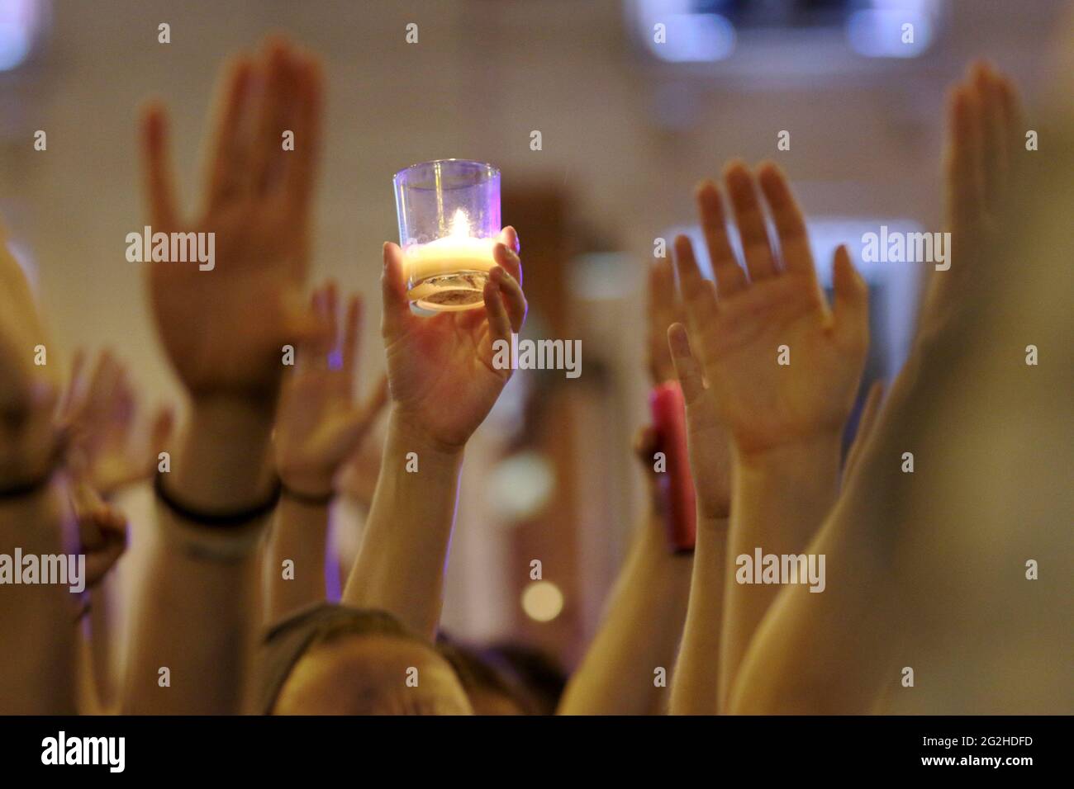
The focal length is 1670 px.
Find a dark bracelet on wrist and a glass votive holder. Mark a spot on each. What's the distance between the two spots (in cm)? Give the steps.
Dark bracelet on wrist: pixel (215, 515), depth ≈ 101.3 cm
Glass votive holder: pixel (447, 231), depth ≈ 103.9 cm
Offset across the image ≈ 22.4 cm
Depth offset = 103.9 − 101.3 = 2.6 cm
Distance = √(offset across the image² + depth offset²) = √(22.4² + 2.6²) = 22.6 cm
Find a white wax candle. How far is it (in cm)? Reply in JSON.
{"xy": [448, 257], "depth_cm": 103.2}
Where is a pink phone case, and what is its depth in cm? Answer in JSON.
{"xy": [677, 465], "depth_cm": 117.0}
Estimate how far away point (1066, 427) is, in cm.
105.8
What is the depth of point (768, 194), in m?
1.10
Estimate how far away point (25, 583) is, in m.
1.06
